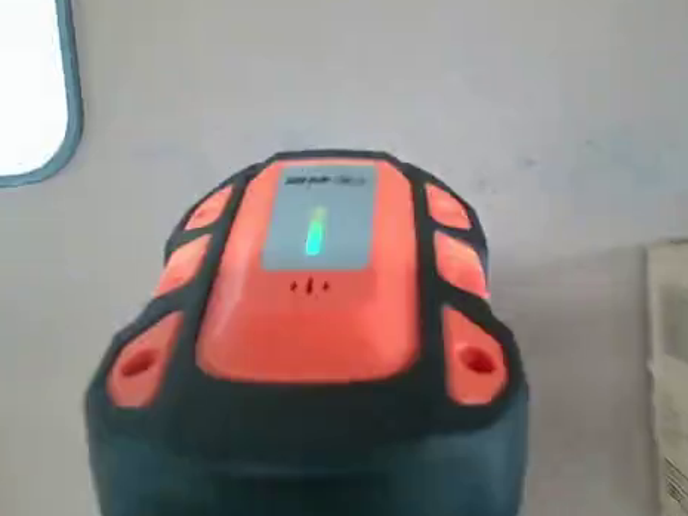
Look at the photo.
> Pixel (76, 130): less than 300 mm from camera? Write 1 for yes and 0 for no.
0
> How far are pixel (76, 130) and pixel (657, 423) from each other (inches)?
16.6 in
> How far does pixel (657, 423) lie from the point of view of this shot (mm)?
346 mm
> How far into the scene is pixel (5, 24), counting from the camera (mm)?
392 mm
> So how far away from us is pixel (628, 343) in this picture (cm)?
35.7 cm
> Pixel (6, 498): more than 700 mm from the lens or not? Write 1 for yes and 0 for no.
0
